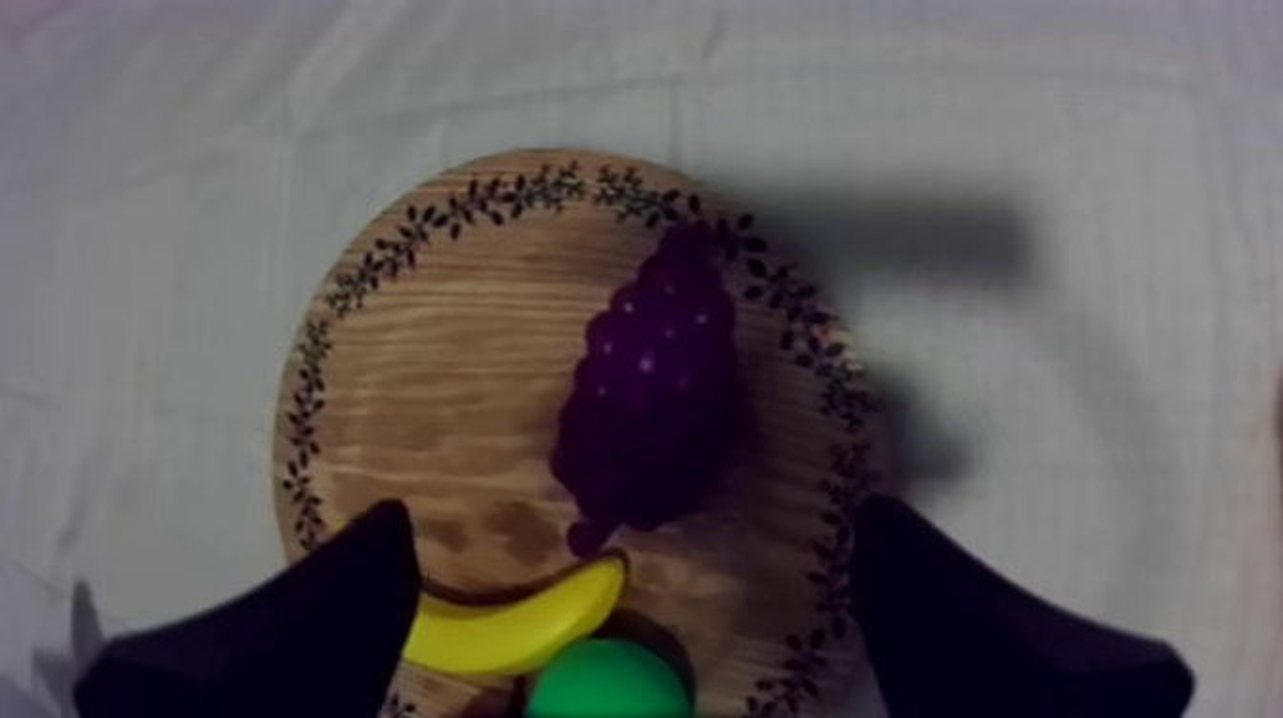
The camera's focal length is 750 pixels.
Give an estimate of the overall length of the grapes. In inches, please. No need to be exact. Spell it out.
Four inches
What depth would a depth sensor at the camera report for the grapes (inches)? No need to be exact. Spell it out.
Ten inches
Let me know whether the grapes exceeds 1 inch in width.
Yes
